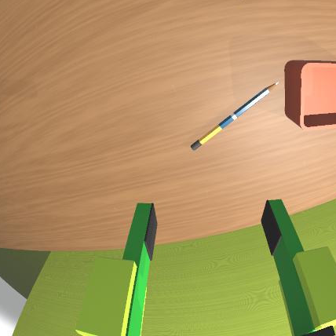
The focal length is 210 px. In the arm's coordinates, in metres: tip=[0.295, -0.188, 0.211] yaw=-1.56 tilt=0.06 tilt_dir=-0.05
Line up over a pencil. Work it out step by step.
Pencil: at (232, 117)
Spot straight below the gripper: (201, 129)
Gap right in the picture ≈ 0.039 m
Gap up in the picture ≈ 0.020 m
Picture right, in the arm's axes = (cos(yaw), sin(yaw)) = (cos(-1.56), sin(-1.56)) = (0.011, -1.000)
Picture up, in the arm's axes = (-sin(yaw), cos(yaw)) = (1.000, 0.011)
Move = gap right × picture right + gap up × picture up = 0.039 × (0.011, -1.000) + 0.020 × (1.000, 0.011) = (0.020, -0.039) m
New position = tip + move = (0.295, -0.188) + (0.020, -0.039) = (0.315, -0.227) m
Length of the move = √(0.020² + (-0.039)²) = 0.044 m
Lined up already (within 0.02 m)? 0.044 ≥ 0.02, so no
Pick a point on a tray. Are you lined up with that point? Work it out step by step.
Tray: at (325, 93)
Spot straight below the gripper: (201, 129)
Gap right in the picture ≈ 0.172 m
Gap up in the picture ≈ 0.056 m
Picture right, in the arm's axes = (cos(yaw), sin(yaw)) = (cos(-1.56), sin(-1.56)) = (0.011, -1.000)
Picture up, in the arm's axes = (-sin(yaw), cos(yaw)) = (1.000, 0.011)
Move = gap right × picture right + gap up × picture up = 0.172 × (0.011, -1.000) + 0.056 × (1.000, 0.011) = (0.058, -0.171) m
New position = tip + move = (0.295, -0.188) + (0.058, -0.171) = (0.353, -0.359) m
Length of the move = √(0.058² + (-0.171)²) = 0.181 m
Lined up (within 0.02 m)? 0.181 ≥ 0.02, so no
